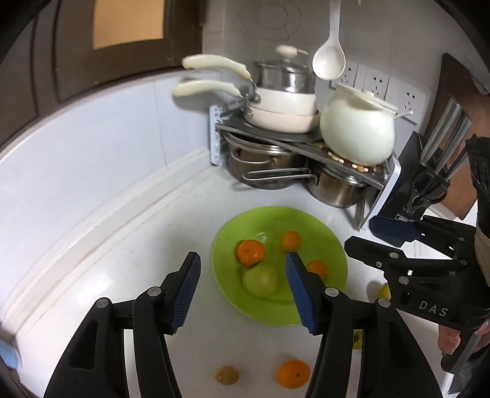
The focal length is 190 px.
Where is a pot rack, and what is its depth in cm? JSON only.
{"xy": [276, 143], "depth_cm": 34.2}
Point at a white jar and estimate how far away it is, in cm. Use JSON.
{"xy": [357, 134], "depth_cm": 24.5}
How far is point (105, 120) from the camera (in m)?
0.221
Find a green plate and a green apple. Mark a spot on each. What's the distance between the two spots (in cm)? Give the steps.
Green plate: at (306, 220), depth ≈ 34.4 cm
Green apple: at (261, 279), depth ≈ 22.5 cm
Gap in the image plane ≈ 11.7 cm
Depth gap = 34.4 − 22.5 = 11.9 cm
Straight-line distance = √(gap in the image plane² + depth gap²) = √(11.7² + 11.9²) = 16.7 cm
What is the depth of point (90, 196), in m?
0.251
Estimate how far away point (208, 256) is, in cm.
29.8
